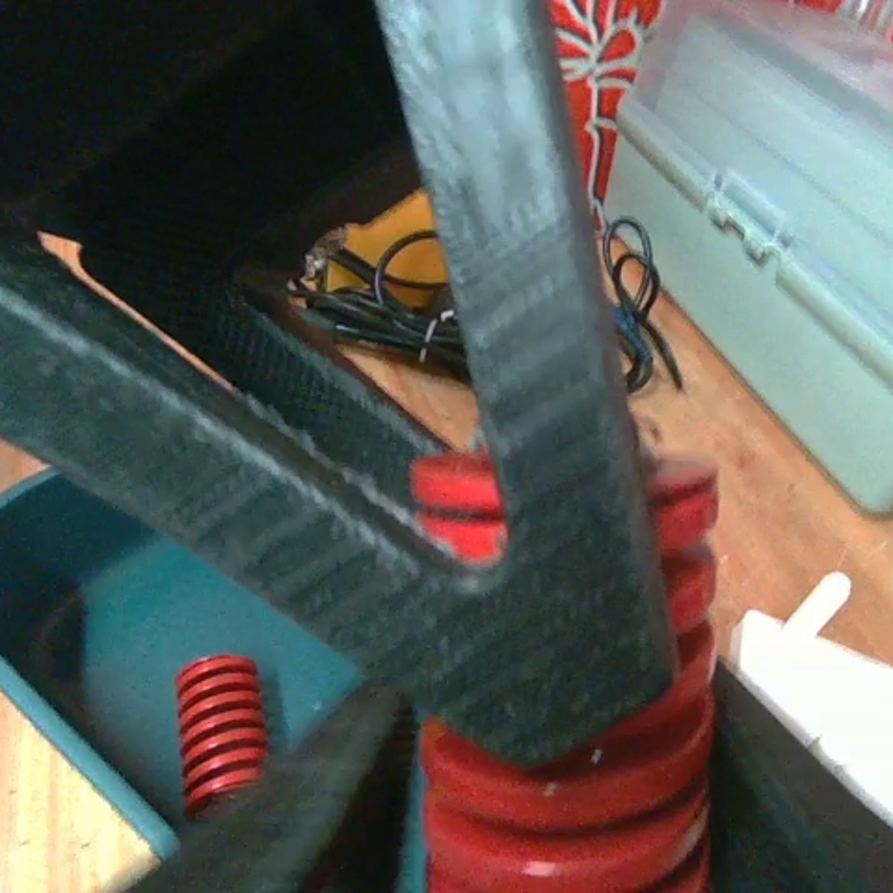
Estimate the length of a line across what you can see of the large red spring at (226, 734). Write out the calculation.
Actual size ≈ 2.8 cm
Opposite edges: (181, 738), (266, 732)
Apparent size = √((266 - 181)² + (738 - 732)²) = 85 px
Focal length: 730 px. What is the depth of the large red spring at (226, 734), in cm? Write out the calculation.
Depth = focal length · actual size / apparent size = 730 · 2.8 / 85 = 24.0 cm
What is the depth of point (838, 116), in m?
0.457
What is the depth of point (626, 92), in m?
0.650
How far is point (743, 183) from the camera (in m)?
0.526
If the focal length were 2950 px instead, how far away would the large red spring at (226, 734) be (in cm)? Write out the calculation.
Depth = focal length · actual size / apparent size = 2950 · 2.8 / 85 = 97.2 cm
